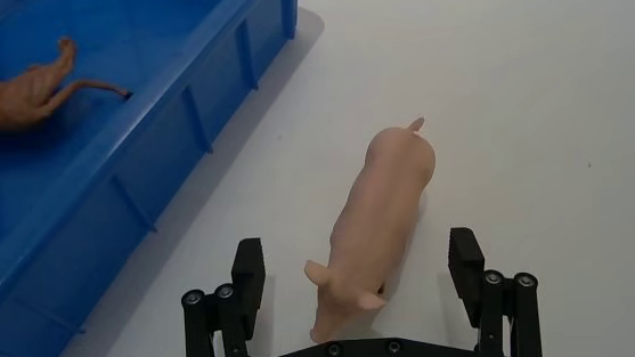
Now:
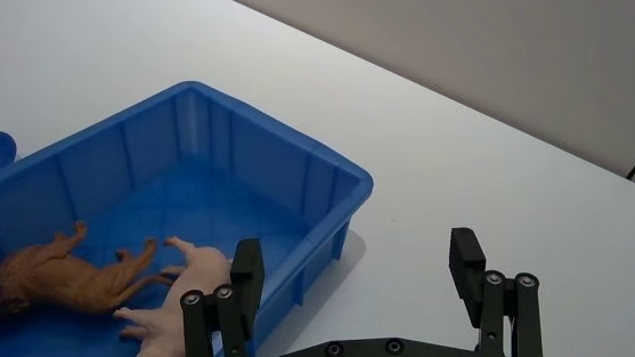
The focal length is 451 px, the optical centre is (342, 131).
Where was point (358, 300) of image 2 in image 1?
[323, 76]
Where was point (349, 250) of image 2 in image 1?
[304, 30]
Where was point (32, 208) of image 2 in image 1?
out of view
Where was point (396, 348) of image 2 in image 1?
on the gripper
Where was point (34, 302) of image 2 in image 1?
out of view
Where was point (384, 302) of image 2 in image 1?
[354, 74]
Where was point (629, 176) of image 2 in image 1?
out of view
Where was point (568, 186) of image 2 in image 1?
out of view
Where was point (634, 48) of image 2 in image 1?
out of view
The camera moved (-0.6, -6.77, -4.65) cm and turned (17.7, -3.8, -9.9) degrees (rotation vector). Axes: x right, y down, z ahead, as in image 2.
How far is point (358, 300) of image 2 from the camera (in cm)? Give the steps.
Match in image 1: (323, 76)
Lens distortion: small
Without the rotation = (323, 76) rotated by (-17.7, 3.8, 9.9) degrees = (351, 216)
Shift in y = 216 - 300 = -84 px
Pixels from centre = 216 - 131 = 85 px
Depth = (focal length * move down - pixels from centre * move ahead) / shift = (451 * (-6.77) - 85 * (-4.65)) / (-84) = (-3053.27 - (-395.25)) / (-84) = -2658.02 / (-84) = 31.6 cm
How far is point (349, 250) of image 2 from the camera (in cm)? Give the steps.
Match in image 1: (304, 30)
Lens distortion: small
Without the rotation = (304, 30) rotated by (-17.7, 3.8, 9.9) degrees = (340, 168)
Shift in y = 168 - 250 = -82 px
Pixels from centre = 168 - 131 = 37 px
Depth = (focal length * move down - pixels from centre * move ahead) / shift = (451 * (-6.77) - 37 * (-4.65)) / (-82) = (-3053.27 - (-172.05)) / (-82) = -2881.22 / (-82) = 35.1 cm
